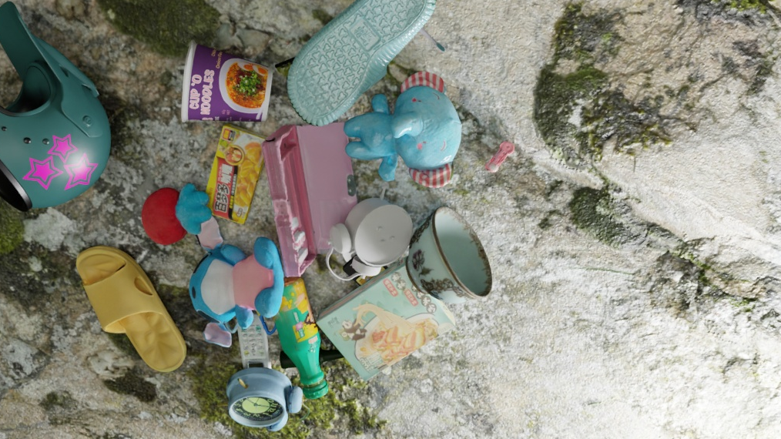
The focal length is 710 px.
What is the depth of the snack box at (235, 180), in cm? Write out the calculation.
Edges: (245, 130), (222, 218)
Real span across the line of sight ≈ 14.9 cm
Span in the image = √((245 − 222)² + (218 − 130)²) = 91 px
Distance from the camera = focal length × real span / span in the image = 710 × 14.9 / 91 = 116.3 cm
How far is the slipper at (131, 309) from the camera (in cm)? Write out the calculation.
Edges: (93, 246), (166, 372)
Real span across the line of sight ≈ 25.2 cm
Span in the image = √((166 − 93)² + (372 − 246)²) = 146 px
Distance from the camera = focal length × real span / span in the image = 710 × 25.2 / 146 = 122.5 cm
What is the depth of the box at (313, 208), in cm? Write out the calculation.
Edges: (277, 129), (303, 274)
Real span across the line of sight ≈ 23.3 cm
Span in the image = √((303 − 277)² + (274 − 129)²) = 147 px
Distance from the camera = focal length × real span / span in the image = 710 × 23.3 / 147 = 112.5 cm
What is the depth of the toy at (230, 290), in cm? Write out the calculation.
Edges: (213, 217), (213, 343)
Real span across the line of sight ≈ 20.7 cm
Span in the image = 343 − 217 = 126 px
Distance from the camera = focal length × real span / span in the image = 710 × 20.7 / 126 = 116.6 cm
